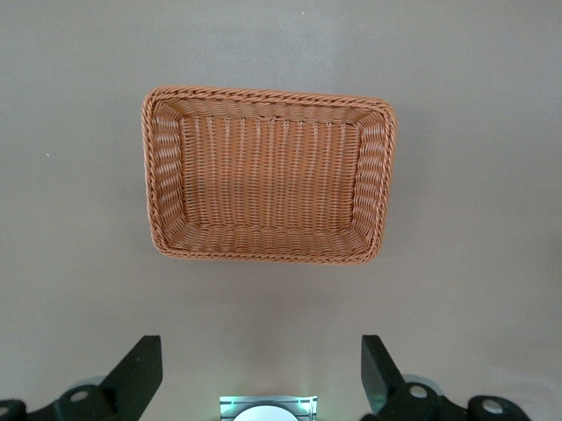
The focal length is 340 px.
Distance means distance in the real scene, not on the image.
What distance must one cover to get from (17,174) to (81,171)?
9.9 cm

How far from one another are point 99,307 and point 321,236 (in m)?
0.408

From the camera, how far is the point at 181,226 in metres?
0.539

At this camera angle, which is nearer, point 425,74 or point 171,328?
point 425,74

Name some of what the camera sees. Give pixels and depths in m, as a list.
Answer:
- brown basket (168,176): 0.499 m

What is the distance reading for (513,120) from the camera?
528mm

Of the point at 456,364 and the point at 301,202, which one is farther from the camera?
the point at 456,364

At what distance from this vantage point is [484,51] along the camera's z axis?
49.7cm

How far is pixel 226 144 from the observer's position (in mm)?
518

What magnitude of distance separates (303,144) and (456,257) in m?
0.334

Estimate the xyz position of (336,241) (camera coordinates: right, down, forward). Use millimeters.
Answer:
(85, 44, 547)

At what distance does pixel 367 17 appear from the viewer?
1.573 ft

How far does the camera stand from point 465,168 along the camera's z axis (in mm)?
547

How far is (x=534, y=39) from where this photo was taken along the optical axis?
495 mm

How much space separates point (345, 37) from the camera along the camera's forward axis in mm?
486

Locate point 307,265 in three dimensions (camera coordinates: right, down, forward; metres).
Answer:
(0.041, 0.088, 0.585)

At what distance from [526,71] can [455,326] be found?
17.55 inches
